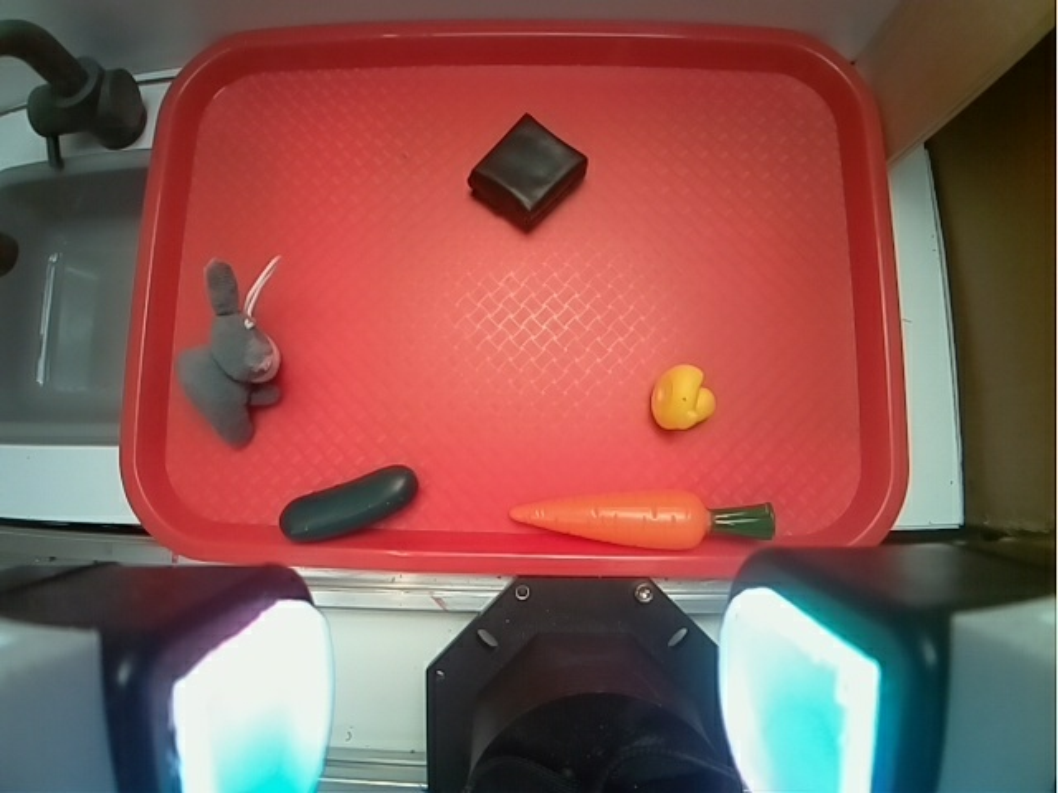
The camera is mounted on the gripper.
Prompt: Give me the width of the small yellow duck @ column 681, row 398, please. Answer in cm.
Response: 3.0 centimetres

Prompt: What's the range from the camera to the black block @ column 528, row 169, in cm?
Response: 28.8 centimetres

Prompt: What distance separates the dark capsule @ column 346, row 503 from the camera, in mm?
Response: 275 millimetres

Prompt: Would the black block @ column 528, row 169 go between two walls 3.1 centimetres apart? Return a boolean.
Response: false

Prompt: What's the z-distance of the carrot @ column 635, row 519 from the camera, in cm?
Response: 27.2 centimetres

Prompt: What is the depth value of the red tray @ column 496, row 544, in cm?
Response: 28.2 centimetres

